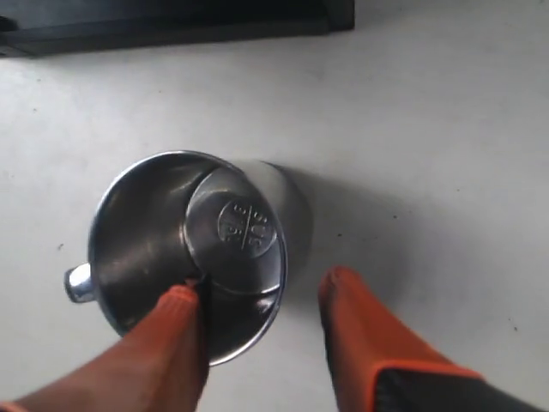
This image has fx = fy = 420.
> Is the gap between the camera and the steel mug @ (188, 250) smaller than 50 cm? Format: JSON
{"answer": true}
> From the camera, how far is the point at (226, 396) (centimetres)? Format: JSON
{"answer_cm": 24.8}
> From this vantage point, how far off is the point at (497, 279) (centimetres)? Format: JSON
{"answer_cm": 20.7}
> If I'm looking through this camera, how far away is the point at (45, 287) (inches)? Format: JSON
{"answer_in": 10.9}
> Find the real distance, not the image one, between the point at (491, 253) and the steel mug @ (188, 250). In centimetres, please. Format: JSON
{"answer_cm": 15.2}
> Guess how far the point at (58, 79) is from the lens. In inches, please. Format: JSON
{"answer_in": 10.5}
